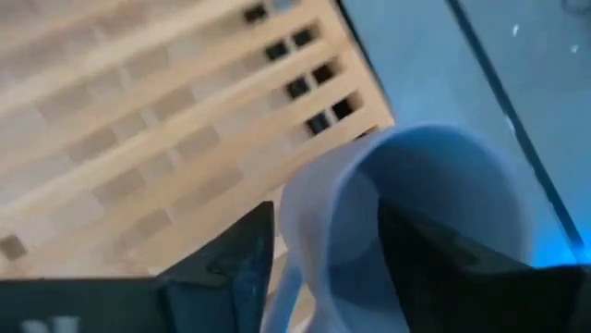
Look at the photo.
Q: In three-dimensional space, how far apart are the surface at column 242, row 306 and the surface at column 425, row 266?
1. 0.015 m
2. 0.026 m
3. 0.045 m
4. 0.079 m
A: 3. 0.045 m
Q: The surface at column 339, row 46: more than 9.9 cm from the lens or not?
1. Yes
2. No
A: 1. Yes
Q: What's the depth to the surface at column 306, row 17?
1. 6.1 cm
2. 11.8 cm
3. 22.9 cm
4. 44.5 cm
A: 3. 22.9 cm
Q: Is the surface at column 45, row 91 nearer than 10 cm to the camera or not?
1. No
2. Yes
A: 1. No
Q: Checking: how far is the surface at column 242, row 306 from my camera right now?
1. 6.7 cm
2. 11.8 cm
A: 1. 6.7 cm
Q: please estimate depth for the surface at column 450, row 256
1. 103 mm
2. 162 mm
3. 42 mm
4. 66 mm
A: 4. 66 mm
